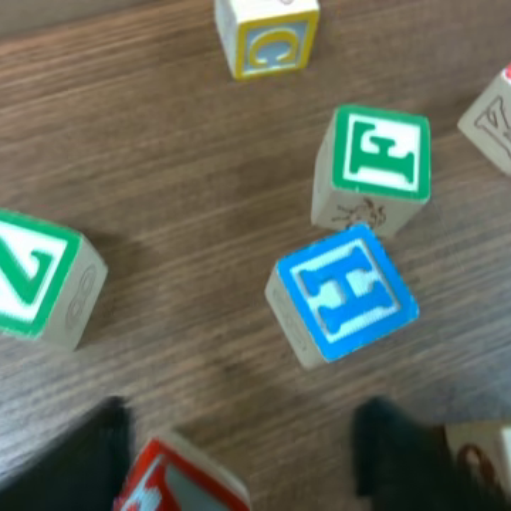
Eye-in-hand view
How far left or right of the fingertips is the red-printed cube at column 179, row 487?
0.6 in left.
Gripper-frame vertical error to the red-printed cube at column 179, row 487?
0.8 in down.
